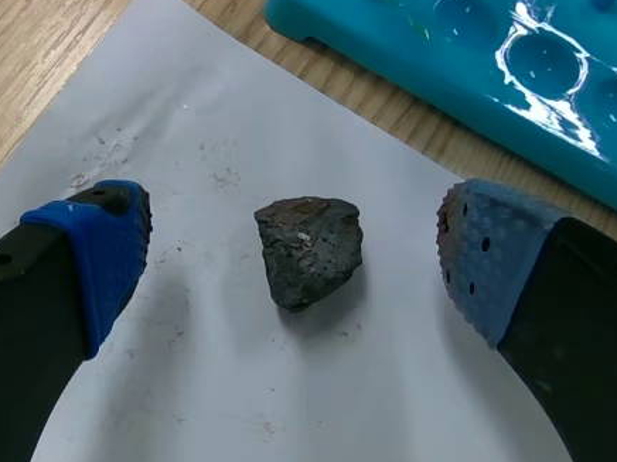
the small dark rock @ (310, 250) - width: 2.2 cm
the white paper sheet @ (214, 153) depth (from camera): 14.2 cm
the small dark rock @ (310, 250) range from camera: 11.8 cm
